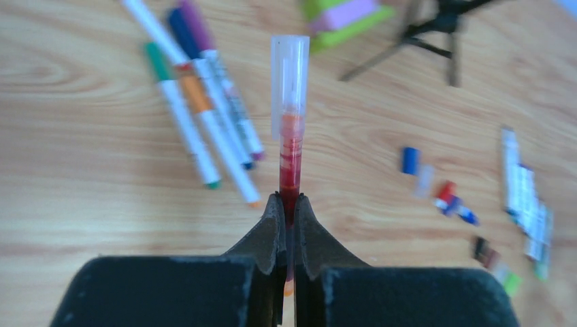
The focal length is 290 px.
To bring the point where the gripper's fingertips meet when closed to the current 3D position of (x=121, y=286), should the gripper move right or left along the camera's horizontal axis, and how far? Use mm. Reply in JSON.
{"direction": "left", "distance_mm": 18}

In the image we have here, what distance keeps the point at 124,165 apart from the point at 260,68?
0.466ft

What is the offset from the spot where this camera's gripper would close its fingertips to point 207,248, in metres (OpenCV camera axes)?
(-0.072, 0.053, 0.101)

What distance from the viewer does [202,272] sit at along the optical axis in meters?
0.033

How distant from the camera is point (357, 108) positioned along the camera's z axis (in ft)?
1.068

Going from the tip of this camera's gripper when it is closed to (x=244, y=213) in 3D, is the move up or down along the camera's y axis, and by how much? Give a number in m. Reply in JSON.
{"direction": "down", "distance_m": 0.025}

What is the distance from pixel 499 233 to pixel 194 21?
0.509 metres

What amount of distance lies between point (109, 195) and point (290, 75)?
0.182 meters

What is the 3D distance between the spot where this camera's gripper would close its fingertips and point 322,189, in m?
0.157

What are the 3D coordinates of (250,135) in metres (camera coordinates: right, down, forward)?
(-0.038, -0.026, 0.256)

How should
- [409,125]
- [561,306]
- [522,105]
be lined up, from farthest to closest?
1. [561,306]
2. [522,105]
3. [409,125]

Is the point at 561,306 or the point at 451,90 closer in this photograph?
the point at 451,90

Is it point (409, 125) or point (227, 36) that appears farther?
point (409, 125)

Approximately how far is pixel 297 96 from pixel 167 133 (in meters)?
0.161

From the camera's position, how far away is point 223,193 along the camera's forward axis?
0.840ft

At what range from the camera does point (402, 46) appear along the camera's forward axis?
35.7 centimetres

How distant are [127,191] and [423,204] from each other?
1.086 feet

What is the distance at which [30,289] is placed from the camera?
0.642 feet

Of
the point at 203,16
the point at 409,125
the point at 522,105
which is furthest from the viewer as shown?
the point at 522,105

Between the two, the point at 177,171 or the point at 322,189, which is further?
the point at 322,189

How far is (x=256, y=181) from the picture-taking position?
27.1 cm

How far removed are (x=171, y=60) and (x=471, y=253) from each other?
0.453 metres

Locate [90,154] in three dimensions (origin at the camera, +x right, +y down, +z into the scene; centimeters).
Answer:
(-14.7, -0.8, 21.1)

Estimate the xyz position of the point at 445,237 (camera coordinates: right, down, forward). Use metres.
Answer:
(0.205, 0.096, 0.395)

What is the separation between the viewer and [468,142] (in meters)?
0.419

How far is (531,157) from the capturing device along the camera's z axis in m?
0.503

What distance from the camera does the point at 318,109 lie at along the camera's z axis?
0.301 meters
